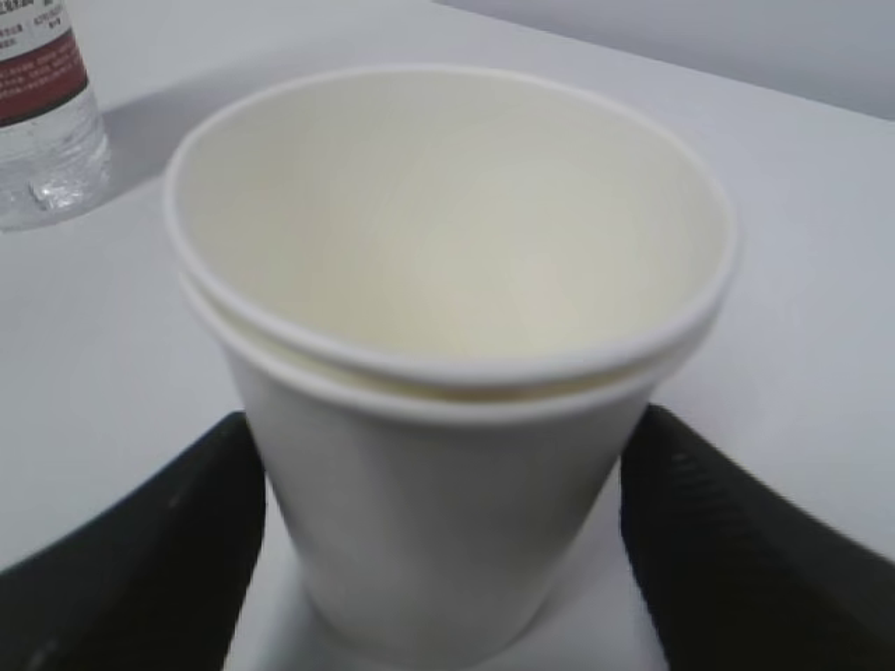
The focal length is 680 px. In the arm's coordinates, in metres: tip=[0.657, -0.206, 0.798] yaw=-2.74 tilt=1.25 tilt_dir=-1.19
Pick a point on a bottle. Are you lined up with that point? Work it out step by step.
Bottle: at (53, 146)
Spot straight below the gripper: (431, 562)
Error right in the picture ≈ -0.124 m
Error up in the picture ≈ 0.133 m
Picture right, in the arm's axes = (cos(yaw), sin(yaw)) = (cos(-2.74), sin(-2.74)) = (-0.920, -0.391)
Picture up, in the arm's axes = (-sin(yaw), cos(yaw)) = (0.391, -0.920)
Move = error right × picture right + error up × picture up = -0.124 × (-0.920, -0.391) + 0.133 × (0.391, -0.920) = (0.166, -0.074) m
Goal = tip + move = (0.657, -0.206) + (0.166, -0.074) = (0.823, -0.280) m
Distance to move = √(0.166² + (-0.074)²) = 0.182 m
Lined up (within 0.02 m)? 0.182 ≥ 0.02, so no
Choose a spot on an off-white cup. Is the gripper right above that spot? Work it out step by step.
Off-white cup: at (452, 269)
Spot straight below the gripper: (431, 562)
Error right in the picture ≈ 0.001 m
Error up in the picture ≈ 0.036 m
Picture right, in the arm's axes = (cos(yaw), sin(yaw)) = (cos(-2.74), sin(-2.74)) = (-0.920, -0.391)
Picture up, in the arm's axes = (-sin(yaw), cos(yaw)) = (0.391, -0.920)
Move = error right × picture right + error up × picture up = 0.001 × (-0.920, -0.391) + 0.036 × (0.391, -0.920) = (0.013, -0.034) m
Goal = tip + move = (0.657, -0.206) + (0.013, -0.034) = (0.670, -0.240) m
Distance to move = √(0.013² + (-0.034)²) = 0.036 m
Lined up (within 0.02 m)? 0.036 ≥ 0.02, so no
